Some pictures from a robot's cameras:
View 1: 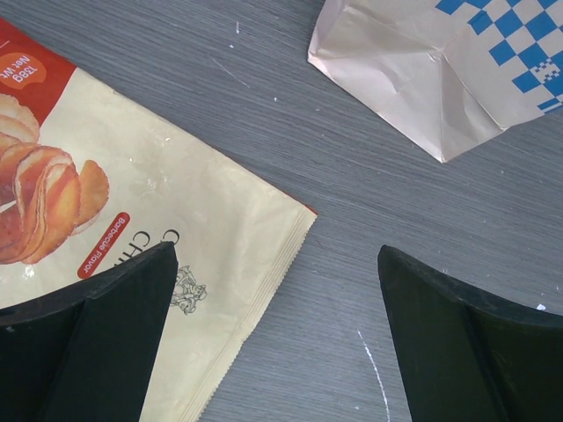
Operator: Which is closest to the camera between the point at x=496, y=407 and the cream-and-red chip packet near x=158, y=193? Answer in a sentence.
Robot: Between the point at x=496, y=407 and the cream-and-red chip packet near x=158, y=193, the one that comes first in depth is the point at x=496, y=407.
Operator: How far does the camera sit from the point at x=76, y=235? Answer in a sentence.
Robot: The camera depth at the point at x=76, y=235 is 22.6 centimetres.
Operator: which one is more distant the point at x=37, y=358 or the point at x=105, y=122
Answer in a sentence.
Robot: Of the two, the point at x=37, y=358 and the point at x=105, y=122, the farther is the point at x=105, y=122.
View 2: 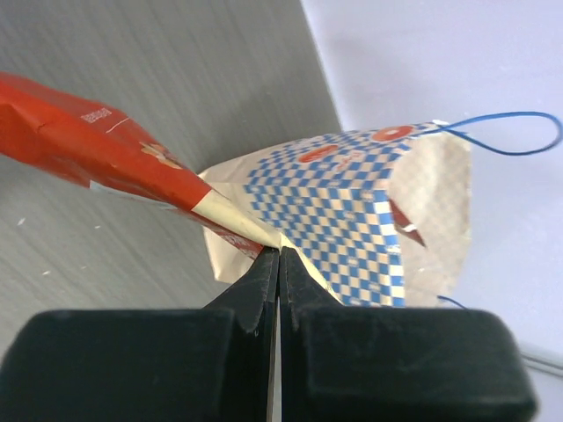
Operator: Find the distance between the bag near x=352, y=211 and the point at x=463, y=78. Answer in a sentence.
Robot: The straight-line distance between the bag near x=352, y=211 and the point at x=463, y=78 is 39.3 centimetres.
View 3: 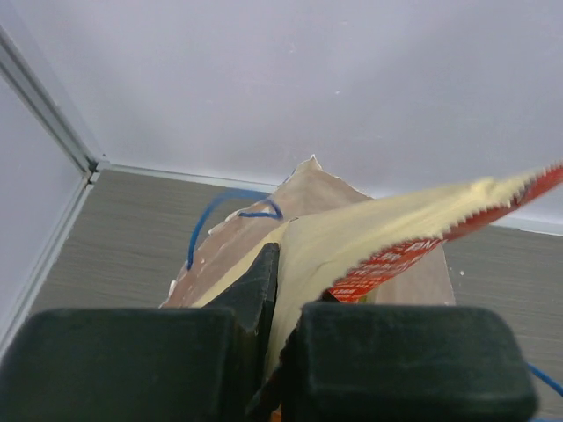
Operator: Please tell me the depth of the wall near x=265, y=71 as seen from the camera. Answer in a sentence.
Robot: From where the picture was taken, the wall near x=265, y=71 is about 46.7 centimetres away.
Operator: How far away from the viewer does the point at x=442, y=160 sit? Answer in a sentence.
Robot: Seen from the camera, the point at x=442, y=160 lies at a depth of 56.5 centimetres.
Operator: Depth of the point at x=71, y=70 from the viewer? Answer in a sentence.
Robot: Along the camera's viewing axis, the point at x=71, y=70 is 51.3 centimetres out.
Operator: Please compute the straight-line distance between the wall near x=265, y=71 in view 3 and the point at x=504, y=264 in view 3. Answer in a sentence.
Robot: Between the wall near x=265, y=71 in view 3 and the point at x=504, y=264 in view 3, the distance is 52.8 centimetres.
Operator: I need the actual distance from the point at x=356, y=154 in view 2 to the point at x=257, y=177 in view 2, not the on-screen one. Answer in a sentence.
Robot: A straight line from the point at x=356, y=154 in view 2 to the point at x=257, y=177 in view 2 would be 11.5 centimetres long.
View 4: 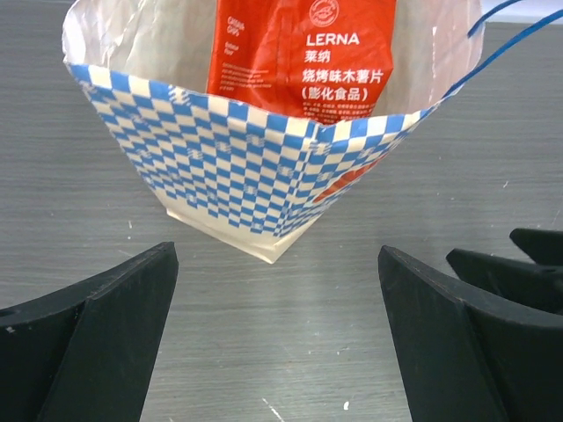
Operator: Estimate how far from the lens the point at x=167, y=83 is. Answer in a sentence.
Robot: Along the camera's viewing axis, the point at x=167, y=83 is 34.7 centimetres out.
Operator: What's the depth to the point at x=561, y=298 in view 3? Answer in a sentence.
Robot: Along the camera's viewing axis, the point at x=561, y=298 in view 3 is 58.0 centimetres out.
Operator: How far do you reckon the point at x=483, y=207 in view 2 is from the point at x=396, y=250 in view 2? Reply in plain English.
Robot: Straight-line distance, the point at x=483, y=207 in view 2 to the point at x=396, y=250 in view 2: 48.3 centimetres.
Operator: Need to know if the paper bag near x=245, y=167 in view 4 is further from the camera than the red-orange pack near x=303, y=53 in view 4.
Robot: no
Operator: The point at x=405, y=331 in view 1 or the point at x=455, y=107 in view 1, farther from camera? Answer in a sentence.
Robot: Of the point at x=405, y=331 in view 1 and the point at x=455, y=107 in view 1, the more distant from the viewpoint is the point at x=455, y=107 in view 1.
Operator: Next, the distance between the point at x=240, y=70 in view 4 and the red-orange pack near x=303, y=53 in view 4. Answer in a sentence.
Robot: The distance of the point at x=240, y=70 in view 4 from the red-orange pack near x=303, y=53 in view 4 is about 6.1 centimetres.
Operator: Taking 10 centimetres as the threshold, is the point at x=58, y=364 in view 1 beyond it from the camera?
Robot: no
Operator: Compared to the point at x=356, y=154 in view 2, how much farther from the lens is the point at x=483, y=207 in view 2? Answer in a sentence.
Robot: The additional distance from the camera to the point at x=483, y=207 in view 2, beyond the point at x=356, y=154 in view 2, is 35.1 centimetres.
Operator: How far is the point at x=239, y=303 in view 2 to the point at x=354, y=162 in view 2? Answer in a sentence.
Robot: The point at x=239, y=303 in view 2 and the point at x=354, y=162 in view 2 are 26.3 centimetres apart.
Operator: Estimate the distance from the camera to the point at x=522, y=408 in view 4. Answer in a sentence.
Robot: The camera sees the point at x=522, y=408 in view 4 at a depth of 6.5 centimetres.
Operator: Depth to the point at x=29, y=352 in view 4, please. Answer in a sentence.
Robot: The estimated depth of the point at x=29, y=352 in view 4 from the camera is 6.2 centimetres.
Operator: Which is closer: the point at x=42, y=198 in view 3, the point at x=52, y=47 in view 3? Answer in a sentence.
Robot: When the point at x=42, y=198 in view 3 and the point at x=52, y=47 in view 3 are compared by distance to the camera, the closer is the point at x=52, y=47 in view 3.
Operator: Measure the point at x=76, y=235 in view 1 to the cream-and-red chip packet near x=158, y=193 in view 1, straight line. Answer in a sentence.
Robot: The Euclidean distance from the point at x=76, y=235 in view 1 to the cream-and-red chip packet near x=158, y=193 in view 1 measures 5.9 centimetres.
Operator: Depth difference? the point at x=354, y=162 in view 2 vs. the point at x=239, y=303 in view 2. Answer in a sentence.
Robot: The depth gap between the point at x=239, y=303 in view 2 and the farther point at x=354, y=162 in view 2 is 24.1 centimetres.
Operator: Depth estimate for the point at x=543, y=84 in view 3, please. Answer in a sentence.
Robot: The distance between the camera and the point at x=543, y=84 in view 3 comes out to 42.4 centimetres.
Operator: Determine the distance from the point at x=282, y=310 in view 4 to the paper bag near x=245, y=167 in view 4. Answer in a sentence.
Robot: The straight-line distance between the point at x=282, y=310 in view 4 and the paper bag near x=245, y=167 in view 4 is 23.1 centimetres.
